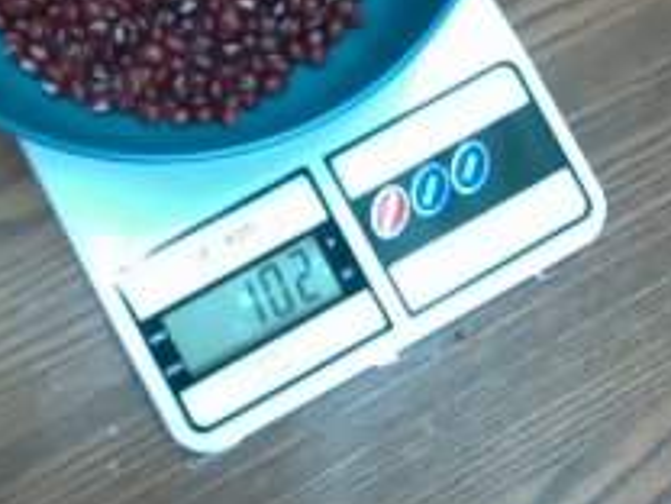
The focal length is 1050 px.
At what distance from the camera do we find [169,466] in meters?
0.327

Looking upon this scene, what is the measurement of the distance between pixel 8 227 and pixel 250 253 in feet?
0.264

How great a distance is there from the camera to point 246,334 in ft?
1.045

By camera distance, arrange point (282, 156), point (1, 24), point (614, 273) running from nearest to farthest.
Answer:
point (1, 24) < point (282, 156) < point (614, 273)

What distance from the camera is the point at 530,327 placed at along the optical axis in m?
0.344

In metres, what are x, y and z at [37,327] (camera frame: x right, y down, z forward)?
(-0.095, 0.024, 0.328)

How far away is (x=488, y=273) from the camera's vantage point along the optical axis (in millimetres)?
331

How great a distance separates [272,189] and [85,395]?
8.7 cm

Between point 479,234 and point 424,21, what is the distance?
0.093 meters

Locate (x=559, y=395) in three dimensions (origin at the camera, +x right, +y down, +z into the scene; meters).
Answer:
(0.069, 0.044, 0.343)

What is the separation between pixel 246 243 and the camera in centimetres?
31.8

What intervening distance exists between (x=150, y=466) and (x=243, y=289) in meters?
0.063

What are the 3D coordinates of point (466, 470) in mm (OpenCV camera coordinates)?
(39, 66, 337)

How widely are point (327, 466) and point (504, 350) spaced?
67 millimetres

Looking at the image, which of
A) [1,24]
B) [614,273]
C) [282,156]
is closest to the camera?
[1,24]

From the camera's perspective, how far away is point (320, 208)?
322 millimetres

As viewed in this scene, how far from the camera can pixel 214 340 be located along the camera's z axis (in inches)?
12.47

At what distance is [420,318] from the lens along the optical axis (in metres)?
0.327

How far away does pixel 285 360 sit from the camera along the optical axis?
0.319m

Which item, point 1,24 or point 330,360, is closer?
point 1,24

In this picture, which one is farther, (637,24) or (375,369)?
(637,24)

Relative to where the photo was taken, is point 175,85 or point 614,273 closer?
point 175,85

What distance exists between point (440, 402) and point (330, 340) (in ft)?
0.141
